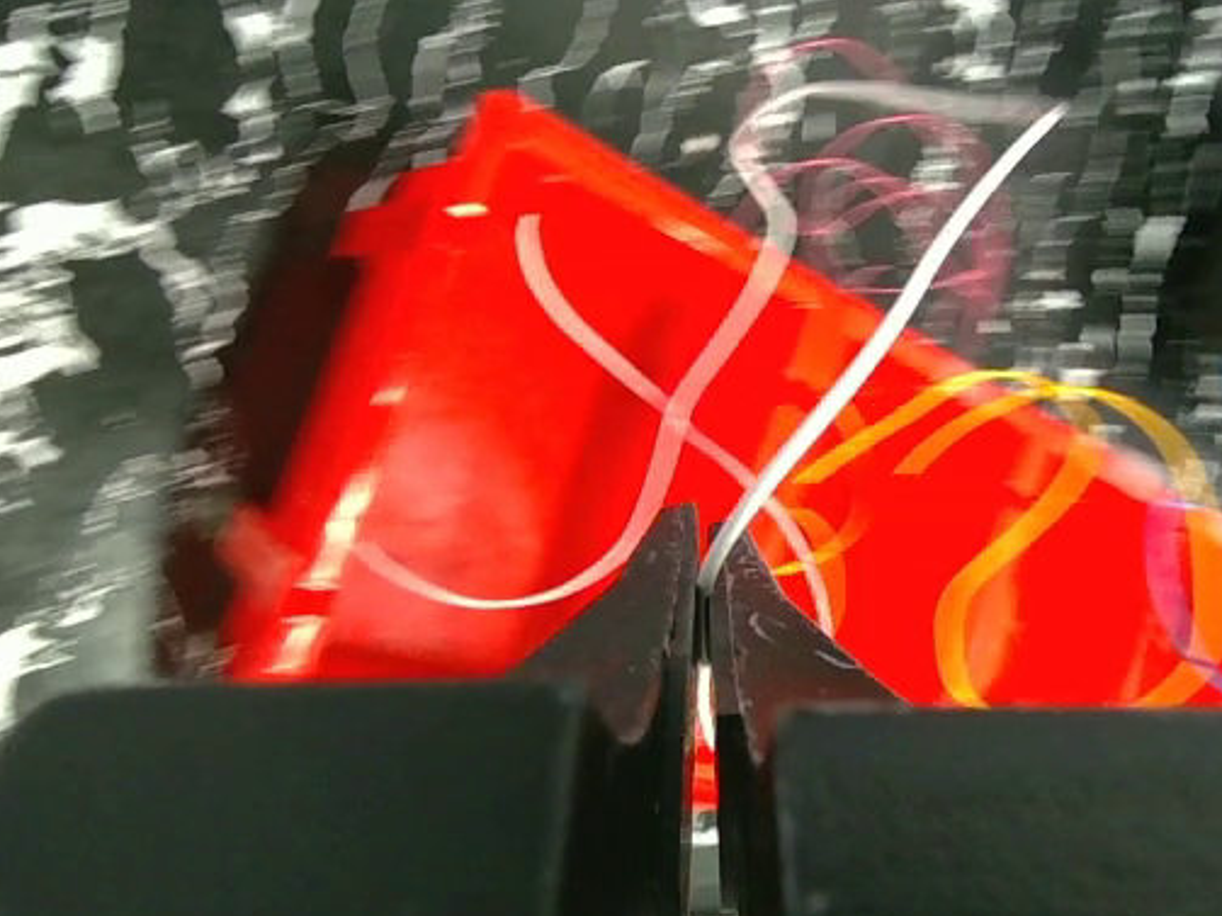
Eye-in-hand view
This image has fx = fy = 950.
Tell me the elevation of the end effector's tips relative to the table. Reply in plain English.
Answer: The fingertips are 17.4cm off the table.
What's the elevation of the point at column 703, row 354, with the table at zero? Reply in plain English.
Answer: Relative to the table, the height of the point at column 703, row 354 is 3.6cm.
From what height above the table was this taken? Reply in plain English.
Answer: The camera is 29.2cm above the table.
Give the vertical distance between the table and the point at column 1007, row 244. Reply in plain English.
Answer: Relative to the table, the height of the point at column 1007, row 244 is 0.0cm.
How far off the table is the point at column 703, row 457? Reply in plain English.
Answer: Relative to the table, the height of the point at column 703, row 457 is 4.7cm.
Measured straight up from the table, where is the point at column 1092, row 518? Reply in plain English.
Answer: The point at column 1092, row 518 is 4.5cm above the table.
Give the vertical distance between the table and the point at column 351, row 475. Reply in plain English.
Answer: Relative to the table, the height of the point at column 351, row 475 is 7.8cm.
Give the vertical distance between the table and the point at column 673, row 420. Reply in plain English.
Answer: Relative to the table, the height of the point at column 673, row 420 is 2.9cm.
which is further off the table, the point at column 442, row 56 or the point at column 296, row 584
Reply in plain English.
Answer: The one that's higher is the point at column 296, row 584.
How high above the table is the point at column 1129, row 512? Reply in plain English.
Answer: Measured up from the table, the point at column 1129, row 512 is at 6.2cm.
